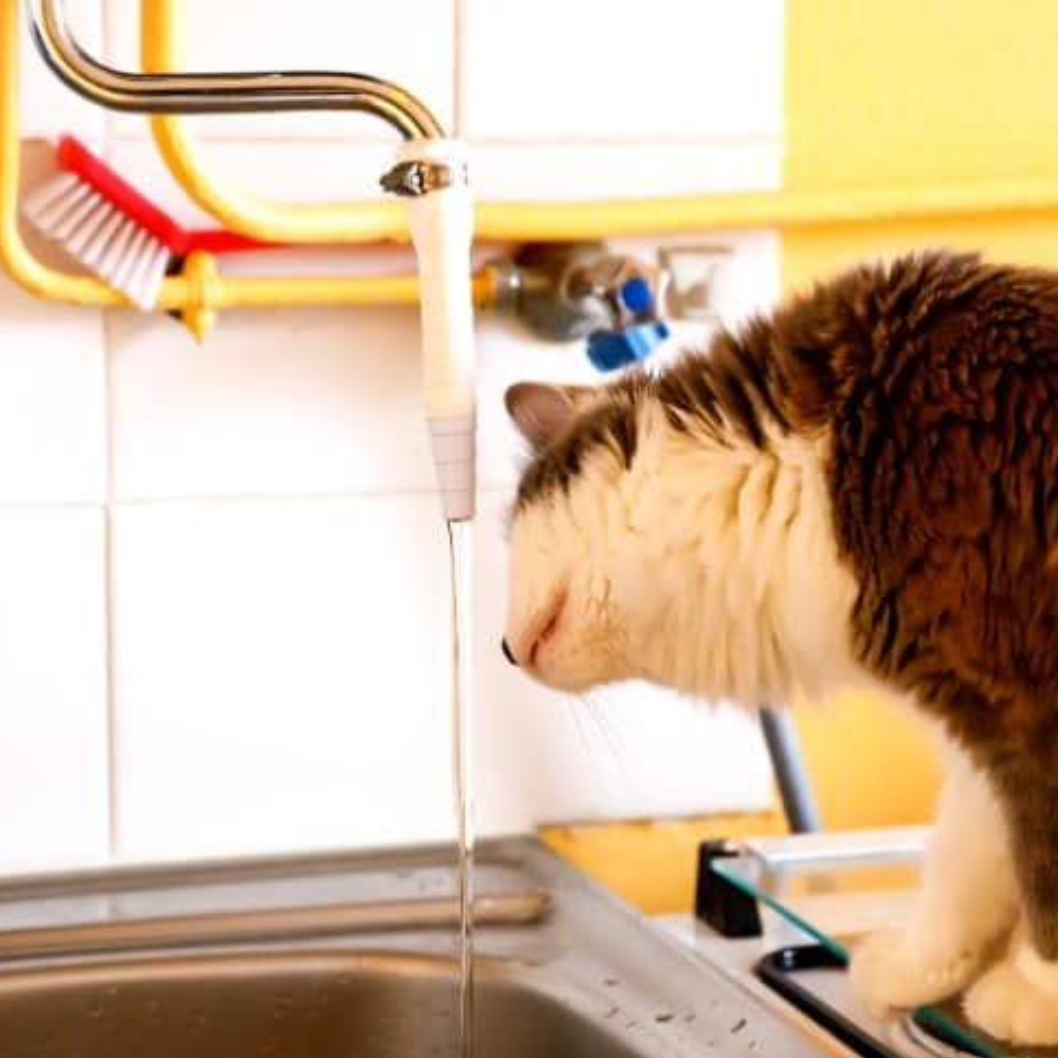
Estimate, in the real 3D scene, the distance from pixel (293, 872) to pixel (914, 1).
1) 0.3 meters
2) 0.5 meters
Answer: 2)
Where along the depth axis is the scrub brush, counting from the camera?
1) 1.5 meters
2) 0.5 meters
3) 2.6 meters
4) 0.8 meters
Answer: 1)
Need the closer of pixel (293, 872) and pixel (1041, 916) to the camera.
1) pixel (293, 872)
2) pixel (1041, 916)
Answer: 2)
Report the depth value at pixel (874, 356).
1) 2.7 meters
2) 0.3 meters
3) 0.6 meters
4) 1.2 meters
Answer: 4)
